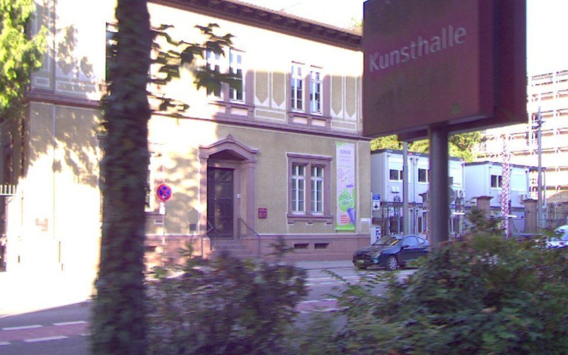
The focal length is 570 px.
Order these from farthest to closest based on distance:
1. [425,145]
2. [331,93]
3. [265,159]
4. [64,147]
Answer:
1. [331,93]
2. [265,159]
3. [64,147]
4. [425,145]

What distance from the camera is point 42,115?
18854 millimetres

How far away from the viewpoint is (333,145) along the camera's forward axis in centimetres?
2747

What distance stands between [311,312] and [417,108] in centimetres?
497

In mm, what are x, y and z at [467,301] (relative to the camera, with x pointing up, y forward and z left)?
(-938, 4565, -1422)

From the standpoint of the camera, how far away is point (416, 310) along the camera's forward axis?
4.52 metres

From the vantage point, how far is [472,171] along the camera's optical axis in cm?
3893

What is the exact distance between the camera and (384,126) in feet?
17.6

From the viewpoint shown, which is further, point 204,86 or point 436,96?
point 436,96

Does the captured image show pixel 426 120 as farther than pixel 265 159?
No

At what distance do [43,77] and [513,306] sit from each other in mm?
17935

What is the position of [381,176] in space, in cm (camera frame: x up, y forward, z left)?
(1, 3196, -527)

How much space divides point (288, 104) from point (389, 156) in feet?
28.6

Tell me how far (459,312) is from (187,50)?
2628 millimetres

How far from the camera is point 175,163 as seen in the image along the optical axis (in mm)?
22068

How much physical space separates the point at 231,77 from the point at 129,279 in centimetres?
113

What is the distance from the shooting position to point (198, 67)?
3159 mm

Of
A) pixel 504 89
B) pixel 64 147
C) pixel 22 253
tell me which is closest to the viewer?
pixel 504 89

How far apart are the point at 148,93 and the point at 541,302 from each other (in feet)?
11.7

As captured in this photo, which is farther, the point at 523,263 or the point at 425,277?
the point at 523,263

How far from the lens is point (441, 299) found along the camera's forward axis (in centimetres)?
458

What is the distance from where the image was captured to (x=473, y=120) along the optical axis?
5136 mm

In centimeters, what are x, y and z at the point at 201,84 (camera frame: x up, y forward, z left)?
(50, 320, 47)
